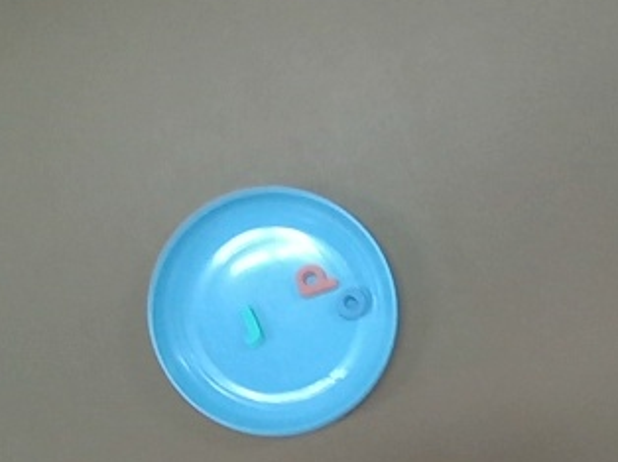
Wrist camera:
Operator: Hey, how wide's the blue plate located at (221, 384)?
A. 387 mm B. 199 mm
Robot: B
